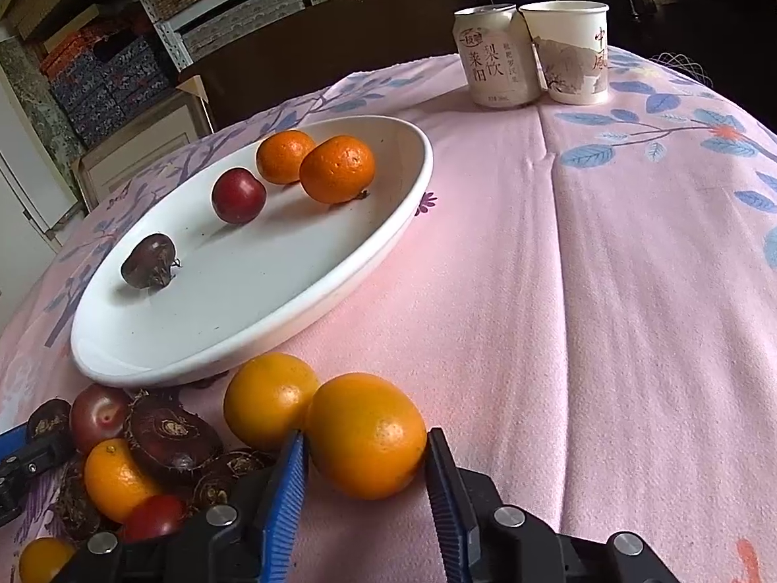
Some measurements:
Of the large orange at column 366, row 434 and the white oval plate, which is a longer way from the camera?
The white oval plate
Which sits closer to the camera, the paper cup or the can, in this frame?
The paper cup
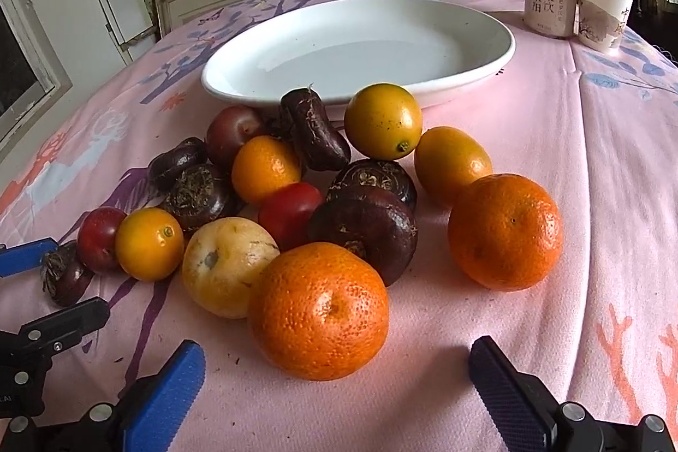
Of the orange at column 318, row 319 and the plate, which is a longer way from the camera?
The plate
